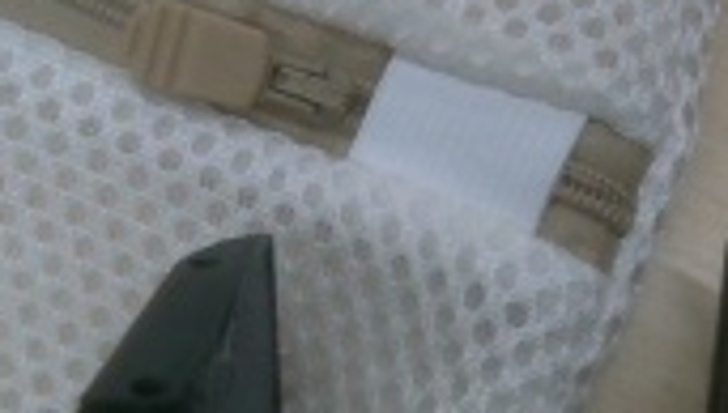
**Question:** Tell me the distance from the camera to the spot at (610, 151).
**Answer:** about 4.8 inches

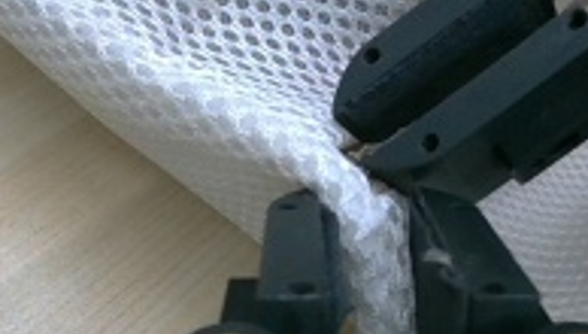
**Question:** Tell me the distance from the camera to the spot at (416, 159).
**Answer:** about 3.5 inches

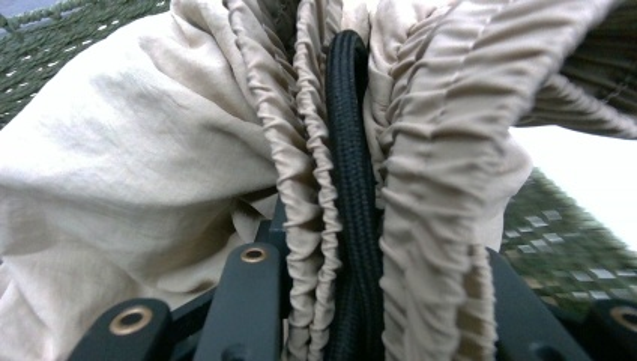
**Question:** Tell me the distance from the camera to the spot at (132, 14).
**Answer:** about 12.1 inches

